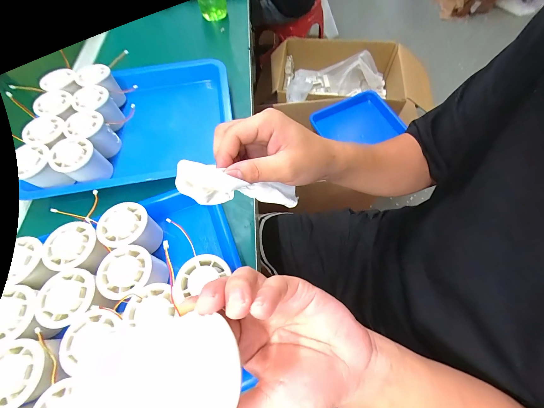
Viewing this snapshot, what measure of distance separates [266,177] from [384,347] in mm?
170

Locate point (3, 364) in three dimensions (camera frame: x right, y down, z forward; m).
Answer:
(-0.252, 0.151, 0.217)

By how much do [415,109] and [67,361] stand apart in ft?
5.56

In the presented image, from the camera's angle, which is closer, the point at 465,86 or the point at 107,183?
the point at 465,86

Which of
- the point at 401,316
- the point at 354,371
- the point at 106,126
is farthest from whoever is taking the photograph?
the point at 106,126

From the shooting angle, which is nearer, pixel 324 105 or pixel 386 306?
pixel 386 306

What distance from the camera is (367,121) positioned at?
0.92 m

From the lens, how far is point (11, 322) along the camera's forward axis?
0.23m

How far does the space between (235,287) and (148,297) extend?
15.7 centimetres

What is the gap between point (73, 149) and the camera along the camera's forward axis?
0.33m

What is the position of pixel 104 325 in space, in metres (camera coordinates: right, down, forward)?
(-0.167, 0.120, 0.229)

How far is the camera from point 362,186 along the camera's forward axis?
1.009 ft

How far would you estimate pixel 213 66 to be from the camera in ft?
1.41

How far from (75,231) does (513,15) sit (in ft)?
9.81

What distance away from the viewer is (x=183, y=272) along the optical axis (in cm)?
24.5

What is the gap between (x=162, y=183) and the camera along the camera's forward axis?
341 millimetres

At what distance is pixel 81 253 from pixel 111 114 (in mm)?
250

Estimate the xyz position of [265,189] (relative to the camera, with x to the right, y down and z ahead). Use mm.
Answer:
(-7, -14, 231)

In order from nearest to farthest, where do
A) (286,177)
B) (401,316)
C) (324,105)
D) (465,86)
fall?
(286,177) < (465,86) < (401,316) < (324,105)

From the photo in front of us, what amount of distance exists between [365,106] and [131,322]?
0.95 m

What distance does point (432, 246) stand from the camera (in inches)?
12.55

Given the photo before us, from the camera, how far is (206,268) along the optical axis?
0.25m
